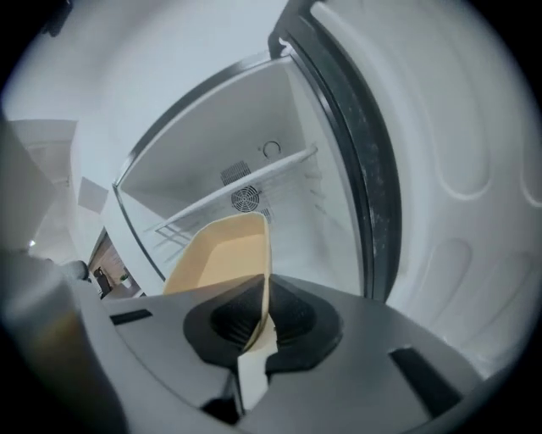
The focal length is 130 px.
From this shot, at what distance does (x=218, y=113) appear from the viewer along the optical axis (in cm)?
15.3

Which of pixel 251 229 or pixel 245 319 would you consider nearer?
pixel 245 319

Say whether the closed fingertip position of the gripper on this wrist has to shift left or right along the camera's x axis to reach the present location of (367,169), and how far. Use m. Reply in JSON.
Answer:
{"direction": "right", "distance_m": 0.082}

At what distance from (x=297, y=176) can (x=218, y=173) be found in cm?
22.6

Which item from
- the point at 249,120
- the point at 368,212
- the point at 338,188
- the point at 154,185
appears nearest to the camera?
the point at 368,212

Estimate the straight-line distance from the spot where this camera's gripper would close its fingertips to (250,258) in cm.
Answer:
5.6

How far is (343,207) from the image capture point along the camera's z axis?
0.157 meters

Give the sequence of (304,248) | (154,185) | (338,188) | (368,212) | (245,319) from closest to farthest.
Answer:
(245,319) < (368,212) < (338,188) < (154,185) < (304,248)

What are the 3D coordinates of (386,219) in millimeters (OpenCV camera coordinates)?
(94, 4, 83)

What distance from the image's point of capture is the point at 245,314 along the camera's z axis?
0.255ft

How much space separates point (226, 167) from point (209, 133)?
0.147 metres

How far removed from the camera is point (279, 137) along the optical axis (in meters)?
0.304

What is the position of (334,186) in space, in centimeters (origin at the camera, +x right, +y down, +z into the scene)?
(8.7, -3.7, 16.2)

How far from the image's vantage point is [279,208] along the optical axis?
368mm

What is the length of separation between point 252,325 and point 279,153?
0.346 meters

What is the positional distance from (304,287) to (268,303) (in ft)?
0.129

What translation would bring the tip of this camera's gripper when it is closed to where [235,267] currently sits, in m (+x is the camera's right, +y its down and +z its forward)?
(-0.038, 0.017, 0.051)

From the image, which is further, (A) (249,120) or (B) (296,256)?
(B) (296,256)

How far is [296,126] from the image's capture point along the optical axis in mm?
184

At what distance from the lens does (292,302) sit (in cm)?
7.6

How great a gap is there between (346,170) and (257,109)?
179mm

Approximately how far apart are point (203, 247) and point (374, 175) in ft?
0.712

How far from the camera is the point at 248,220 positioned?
0.174 m

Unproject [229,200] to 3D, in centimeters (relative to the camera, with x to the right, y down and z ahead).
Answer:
(-12.0, -4.0, 36.8)

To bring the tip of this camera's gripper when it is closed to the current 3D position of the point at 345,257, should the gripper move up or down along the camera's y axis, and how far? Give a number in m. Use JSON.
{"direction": "down", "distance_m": 0.031}

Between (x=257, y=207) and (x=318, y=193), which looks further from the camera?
(x=257, y=207)

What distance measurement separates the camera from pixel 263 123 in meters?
0.243
